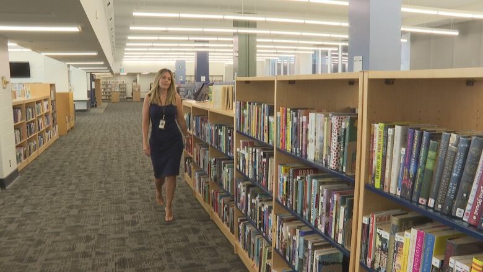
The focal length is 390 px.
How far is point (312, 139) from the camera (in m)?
2.166
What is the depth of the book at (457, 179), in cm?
126.5
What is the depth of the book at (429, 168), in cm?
138.0
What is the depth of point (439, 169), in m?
1.333
